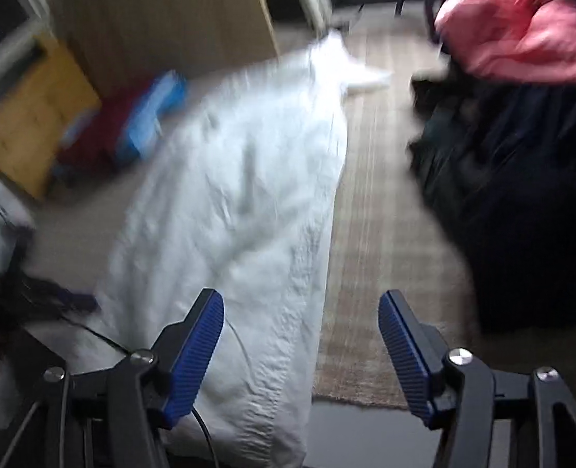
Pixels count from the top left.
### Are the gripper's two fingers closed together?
No, they're apart.

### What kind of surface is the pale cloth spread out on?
A brownish, wood-like flat surface.

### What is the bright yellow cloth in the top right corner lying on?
The cloth there is pinkish-red, not yellow; it's by dark fabric.

### nearer the camera? pixel x=349, y=91 or pixel x=127, y=27
Pixel x=349, y=91

### What's the range from the camera to the point @ x=34, y=114?
56.3 cm

